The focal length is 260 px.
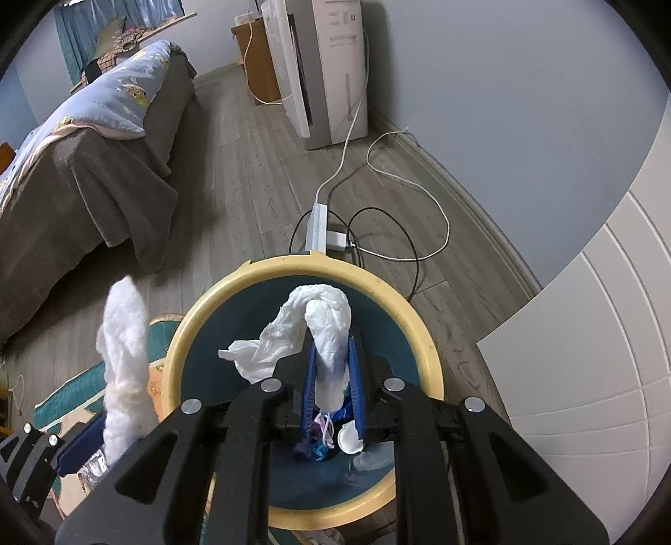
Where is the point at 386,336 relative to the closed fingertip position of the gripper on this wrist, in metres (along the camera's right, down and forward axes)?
(0.054, 0.027, 0.126)

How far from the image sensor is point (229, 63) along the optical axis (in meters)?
1.950

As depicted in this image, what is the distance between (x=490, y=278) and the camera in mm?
503

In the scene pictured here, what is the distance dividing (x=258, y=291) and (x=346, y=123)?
28.60 inches

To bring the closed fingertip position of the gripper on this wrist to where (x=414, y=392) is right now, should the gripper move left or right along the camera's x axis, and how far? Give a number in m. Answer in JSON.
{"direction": "right", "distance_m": 0.025}

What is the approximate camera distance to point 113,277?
0.625 m

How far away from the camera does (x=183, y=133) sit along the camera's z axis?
3.642ft

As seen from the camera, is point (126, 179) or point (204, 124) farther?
point (204, 124)

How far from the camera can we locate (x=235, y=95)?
1.328 metres

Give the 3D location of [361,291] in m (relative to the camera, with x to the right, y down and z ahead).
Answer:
(0.028, 0.016, 0.241)

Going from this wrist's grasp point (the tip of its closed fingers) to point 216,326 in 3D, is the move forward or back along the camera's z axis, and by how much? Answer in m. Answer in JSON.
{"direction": "forward", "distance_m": 0.124}

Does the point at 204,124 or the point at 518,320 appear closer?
the point at 518,320

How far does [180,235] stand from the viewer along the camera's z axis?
2.207 feet

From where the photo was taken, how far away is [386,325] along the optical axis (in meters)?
0.244

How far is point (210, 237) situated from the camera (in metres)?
0.653

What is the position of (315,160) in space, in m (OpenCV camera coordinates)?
(-0.052, -0.365, 0.772)

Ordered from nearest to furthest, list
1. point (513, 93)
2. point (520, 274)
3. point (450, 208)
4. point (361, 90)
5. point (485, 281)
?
point (513, 93), point (520, 274), point (485, 281), point (450, 208), point (361, 90)

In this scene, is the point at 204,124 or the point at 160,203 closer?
the point at 160,203

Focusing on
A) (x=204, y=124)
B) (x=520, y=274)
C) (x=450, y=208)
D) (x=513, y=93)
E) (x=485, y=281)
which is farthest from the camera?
(x=204, y=124)

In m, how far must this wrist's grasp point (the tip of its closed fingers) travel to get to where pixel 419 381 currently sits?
0.112

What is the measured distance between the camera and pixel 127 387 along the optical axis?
0.087 metres

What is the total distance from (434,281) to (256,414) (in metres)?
0.516

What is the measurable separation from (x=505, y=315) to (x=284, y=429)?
0.553 m

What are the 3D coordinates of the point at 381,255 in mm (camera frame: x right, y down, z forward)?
(109, -43, 565)

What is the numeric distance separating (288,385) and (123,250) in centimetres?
94.0

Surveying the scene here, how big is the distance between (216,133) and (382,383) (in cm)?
130.1

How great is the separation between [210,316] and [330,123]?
74.5 cm
